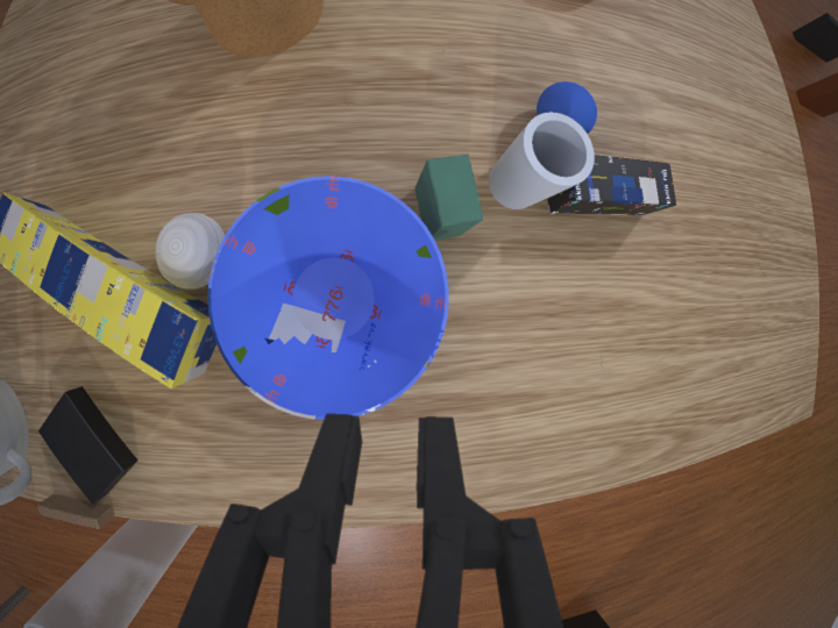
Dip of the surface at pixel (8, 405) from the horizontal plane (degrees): 85
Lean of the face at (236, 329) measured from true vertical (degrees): 30
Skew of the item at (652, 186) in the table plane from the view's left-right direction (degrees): 5
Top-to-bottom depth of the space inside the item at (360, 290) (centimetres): 4.8
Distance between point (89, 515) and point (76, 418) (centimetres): 7.4
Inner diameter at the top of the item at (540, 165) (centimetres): 3.0
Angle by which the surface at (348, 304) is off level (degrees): 0
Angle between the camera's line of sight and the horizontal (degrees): 83
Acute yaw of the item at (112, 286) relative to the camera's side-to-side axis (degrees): 27
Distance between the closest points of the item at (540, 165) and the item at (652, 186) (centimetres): 0.3
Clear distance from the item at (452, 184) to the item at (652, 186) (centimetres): 6.2
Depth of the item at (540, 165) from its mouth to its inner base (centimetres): 6.3
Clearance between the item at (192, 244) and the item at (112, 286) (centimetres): 0.5
